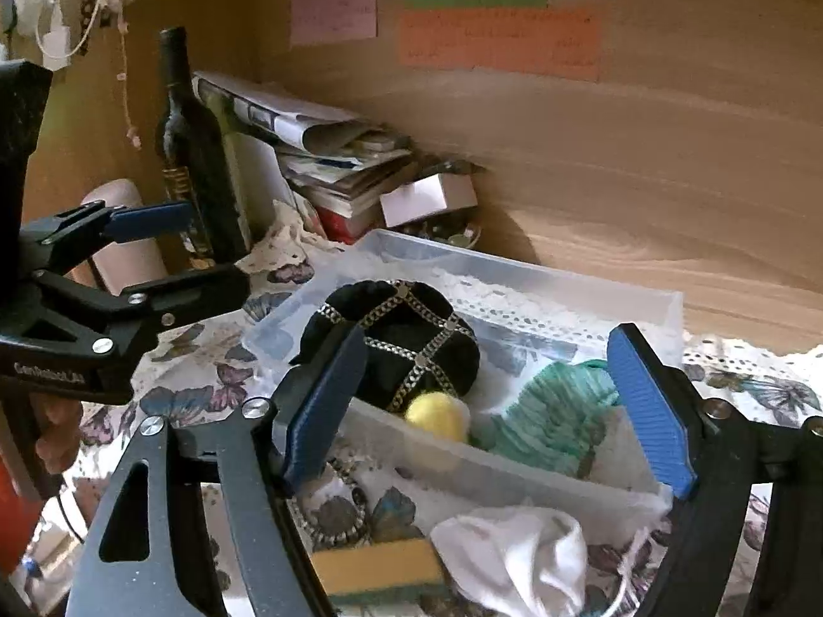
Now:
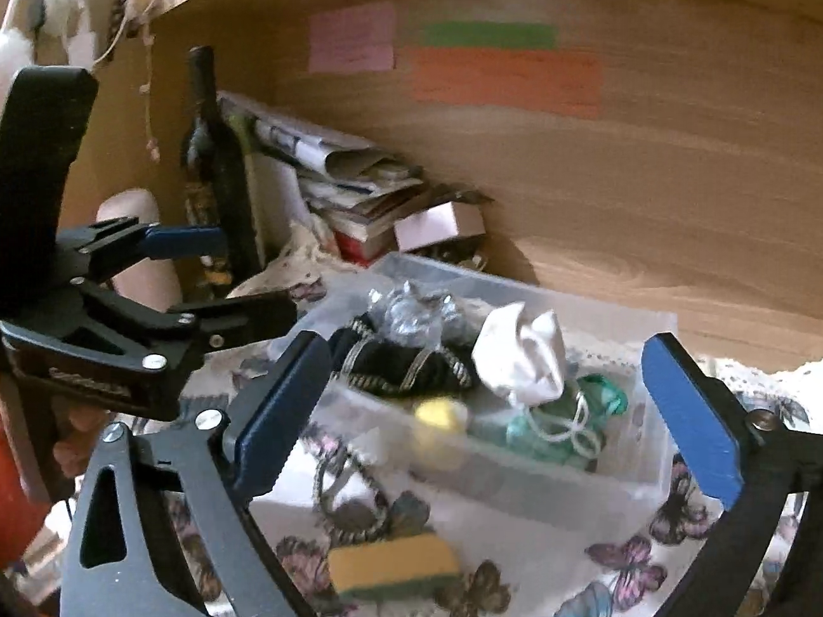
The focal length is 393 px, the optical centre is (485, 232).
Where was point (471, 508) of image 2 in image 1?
[461, 506]
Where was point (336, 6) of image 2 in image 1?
out of view
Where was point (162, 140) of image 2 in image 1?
[141, 127]
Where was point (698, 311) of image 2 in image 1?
[708, 286]
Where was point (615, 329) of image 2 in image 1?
[616, 308]
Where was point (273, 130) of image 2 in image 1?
[251, 108]
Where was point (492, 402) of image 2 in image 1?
[485, 389]
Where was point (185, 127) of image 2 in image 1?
[161, 112]
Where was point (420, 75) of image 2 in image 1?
[405, 40]
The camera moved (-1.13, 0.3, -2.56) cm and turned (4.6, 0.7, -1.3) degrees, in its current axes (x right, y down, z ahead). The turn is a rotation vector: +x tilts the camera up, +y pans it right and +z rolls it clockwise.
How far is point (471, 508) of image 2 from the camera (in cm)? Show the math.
Same point in image 1: (461, 506)
Lens distortion: too large to triangulate
Depth ≈ 19.9 cm
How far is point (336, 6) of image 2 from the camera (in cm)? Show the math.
Same point in image 1: out of view, so can't triangulate
Depth ≈ 41.1 cm
